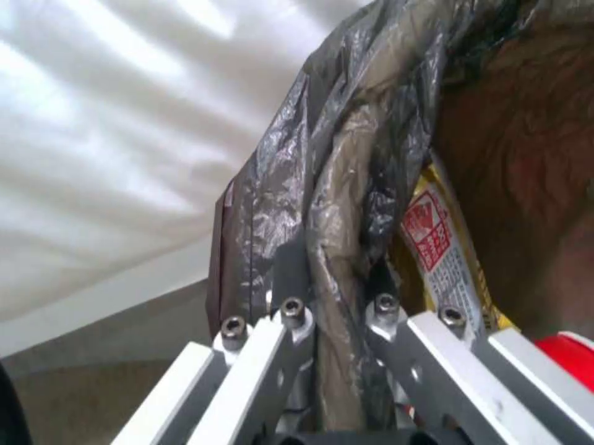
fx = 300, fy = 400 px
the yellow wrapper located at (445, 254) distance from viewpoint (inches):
7
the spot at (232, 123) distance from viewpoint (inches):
8
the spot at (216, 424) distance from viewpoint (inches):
3
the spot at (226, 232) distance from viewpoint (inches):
6
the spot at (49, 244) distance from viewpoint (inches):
9
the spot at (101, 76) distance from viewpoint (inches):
7
